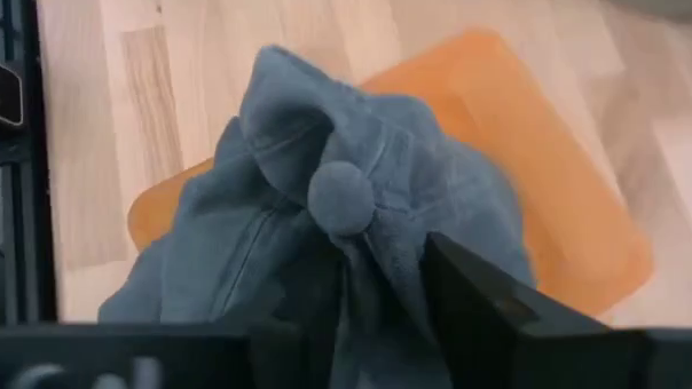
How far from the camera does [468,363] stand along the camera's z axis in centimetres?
7.6

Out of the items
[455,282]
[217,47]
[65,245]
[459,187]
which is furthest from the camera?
[217,47]

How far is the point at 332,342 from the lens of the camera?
0.083 m

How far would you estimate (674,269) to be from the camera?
0.286 metres

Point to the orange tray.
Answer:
(559,181)

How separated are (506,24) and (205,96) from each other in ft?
0.867

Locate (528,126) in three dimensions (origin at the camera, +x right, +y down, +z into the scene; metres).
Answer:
(0.151, -0.057, 0.302)

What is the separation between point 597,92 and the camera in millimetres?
311

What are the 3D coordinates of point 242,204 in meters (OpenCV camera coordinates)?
(-0.032, 0.003, 0.117)

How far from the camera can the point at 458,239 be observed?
108mm

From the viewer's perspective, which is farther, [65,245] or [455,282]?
[65,245]

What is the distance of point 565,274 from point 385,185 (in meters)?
0.249

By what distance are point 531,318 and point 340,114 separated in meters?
0.067

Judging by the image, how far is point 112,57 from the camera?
296 millimetres

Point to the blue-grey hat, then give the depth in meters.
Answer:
[331,216], 0.088 meters

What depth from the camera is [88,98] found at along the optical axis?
0.289 m

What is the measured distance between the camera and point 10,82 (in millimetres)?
261

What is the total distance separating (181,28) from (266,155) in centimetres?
25.8

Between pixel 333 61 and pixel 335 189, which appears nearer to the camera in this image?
pixel 335 189
